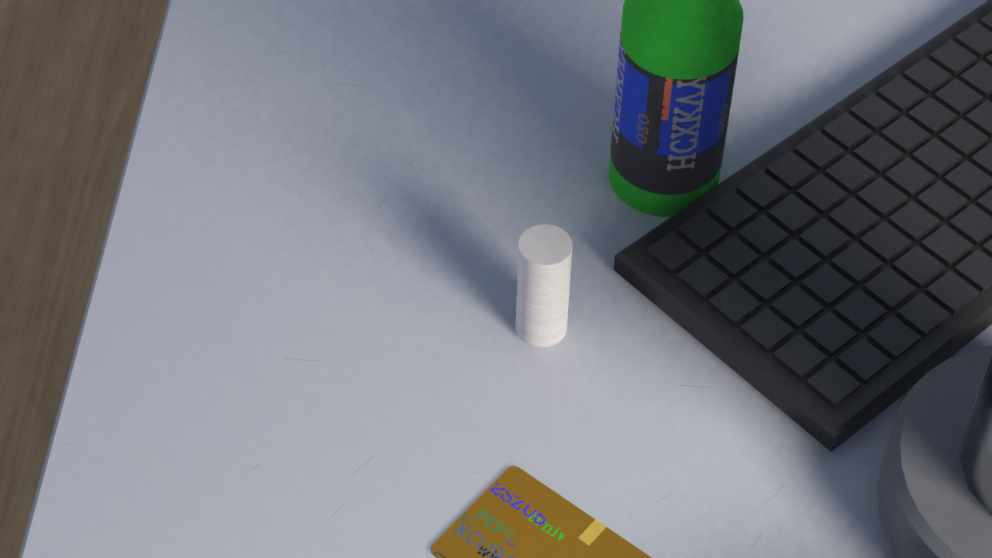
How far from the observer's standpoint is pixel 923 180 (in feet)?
2.888

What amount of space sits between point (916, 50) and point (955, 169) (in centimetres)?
8.2

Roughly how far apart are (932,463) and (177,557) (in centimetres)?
29.8

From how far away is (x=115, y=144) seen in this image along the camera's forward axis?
1.951 metres

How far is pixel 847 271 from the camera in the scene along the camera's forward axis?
84.5cm

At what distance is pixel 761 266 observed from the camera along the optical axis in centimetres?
84.6

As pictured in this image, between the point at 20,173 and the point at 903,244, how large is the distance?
125.3 cm

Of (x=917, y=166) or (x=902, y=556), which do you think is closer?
(x=902, y=556)

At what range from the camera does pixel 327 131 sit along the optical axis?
3.013 feet

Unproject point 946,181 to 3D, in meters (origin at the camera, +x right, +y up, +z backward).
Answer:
(0.204, 0.044, -0.882)

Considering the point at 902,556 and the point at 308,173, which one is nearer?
the point at 902,556

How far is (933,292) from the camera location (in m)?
0.838

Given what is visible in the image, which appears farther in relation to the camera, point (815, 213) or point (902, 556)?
point (815, 213)

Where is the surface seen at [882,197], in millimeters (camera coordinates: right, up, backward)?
(173, 37, -873)

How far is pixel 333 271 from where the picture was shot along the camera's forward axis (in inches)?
33.96

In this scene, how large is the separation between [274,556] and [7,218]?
1194 mm

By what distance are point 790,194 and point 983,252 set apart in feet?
0.291

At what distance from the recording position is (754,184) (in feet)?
2.879

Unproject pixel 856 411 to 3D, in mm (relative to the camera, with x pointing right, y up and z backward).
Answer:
(148, -55, -800)

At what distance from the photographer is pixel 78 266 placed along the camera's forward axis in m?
1.847

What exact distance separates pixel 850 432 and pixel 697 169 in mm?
141
